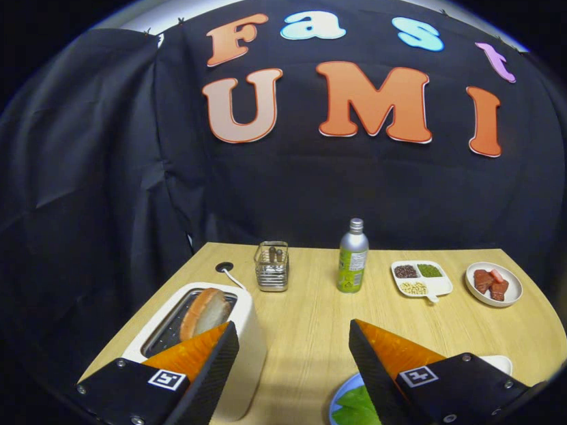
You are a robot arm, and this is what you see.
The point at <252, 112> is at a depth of 69.3 cm.
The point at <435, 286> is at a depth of 43.2 cm.
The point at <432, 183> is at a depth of 60.8 cm.
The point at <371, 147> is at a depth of 63.0 cm.
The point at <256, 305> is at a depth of 45.7 cm.
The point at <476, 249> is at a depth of 61.7 cm.
